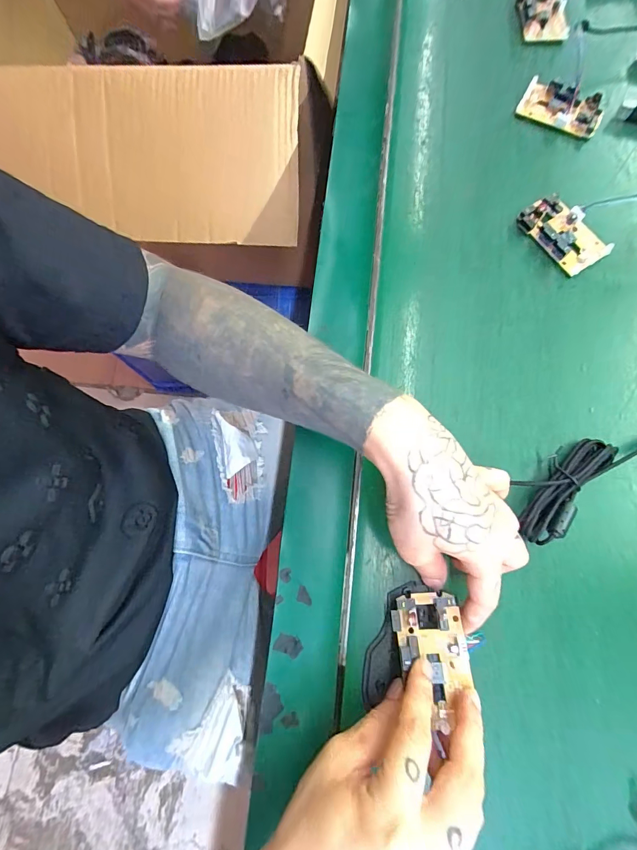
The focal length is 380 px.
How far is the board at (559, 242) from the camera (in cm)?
34.8
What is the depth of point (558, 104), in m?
0.38
